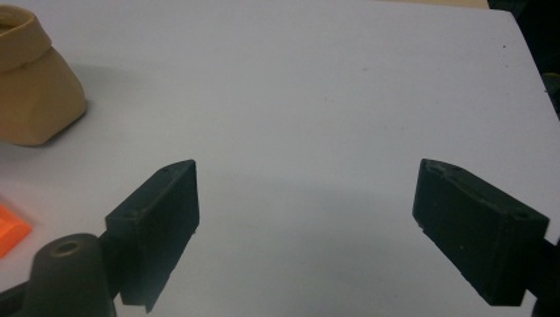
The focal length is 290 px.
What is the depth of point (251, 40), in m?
0.289
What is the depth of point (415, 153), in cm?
19.4
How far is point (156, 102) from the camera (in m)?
0.245
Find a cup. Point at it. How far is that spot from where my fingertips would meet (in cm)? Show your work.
Where the fingertips would meet: pixel (302, 174), depth ≈ 11.2 cm
Cup: pixel (32, 93), depth ≈ 19.6 cm
Forward = object depth - fingertip depth = 19.6 - 11.2 = 8.4 cm
Right of the fingertips ≈ -17.9 cm
Down from the fingertips ≈ -5.1 cm
Straight-line distance = sqrt(forward^2 + right^2 + down^2) = sqrt(8.4^2 + (-17.9)^2 + (-5.1)^2) = 20.4 cm
